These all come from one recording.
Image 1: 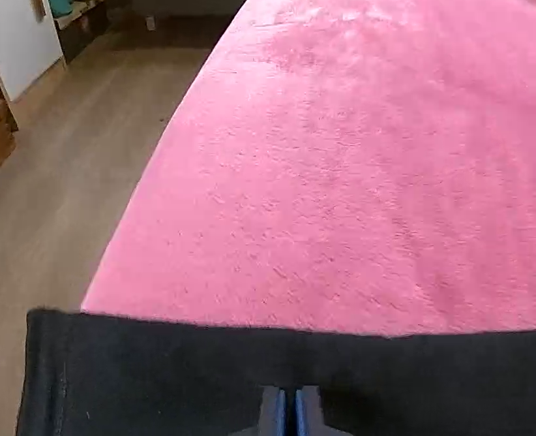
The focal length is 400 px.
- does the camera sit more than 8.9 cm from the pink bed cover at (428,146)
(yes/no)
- Yes.
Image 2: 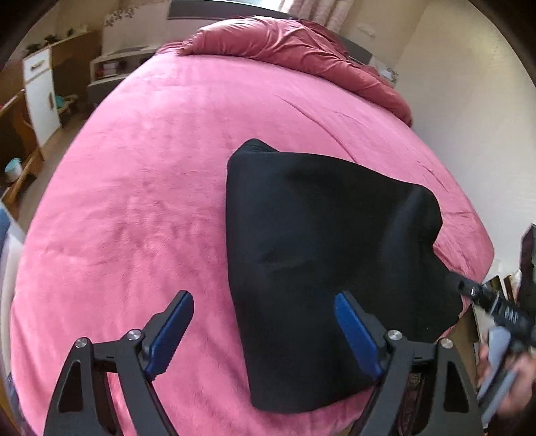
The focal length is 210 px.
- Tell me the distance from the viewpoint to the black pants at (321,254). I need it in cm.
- 17.6 cm.
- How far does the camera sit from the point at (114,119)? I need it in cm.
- 27.7 cm.
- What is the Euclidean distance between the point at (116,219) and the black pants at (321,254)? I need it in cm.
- 21.1 cm.
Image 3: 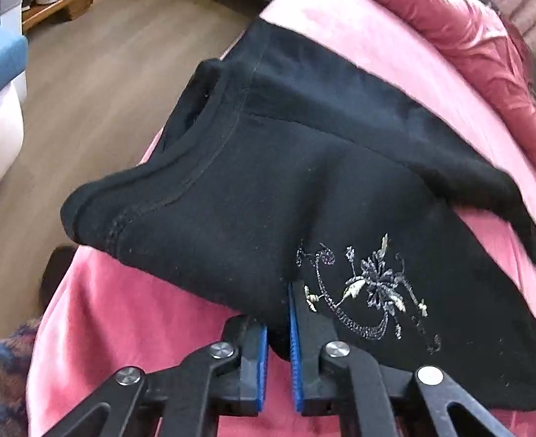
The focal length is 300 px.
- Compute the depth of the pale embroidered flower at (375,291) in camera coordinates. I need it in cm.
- 19.6 cm.
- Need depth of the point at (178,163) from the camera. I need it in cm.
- 17.1 cm.
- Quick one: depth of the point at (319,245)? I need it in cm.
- 18.8 cm.
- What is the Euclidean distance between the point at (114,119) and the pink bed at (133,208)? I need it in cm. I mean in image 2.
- 26.4 cm.
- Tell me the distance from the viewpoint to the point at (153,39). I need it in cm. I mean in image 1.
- 125.6 cm.
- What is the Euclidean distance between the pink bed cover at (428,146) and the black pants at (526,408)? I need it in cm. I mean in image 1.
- 13.9 cm.
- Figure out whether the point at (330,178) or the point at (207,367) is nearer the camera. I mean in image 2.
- The point at (207,367).
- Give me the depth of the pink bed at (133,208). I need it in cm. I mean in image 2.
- 19.1 cm.
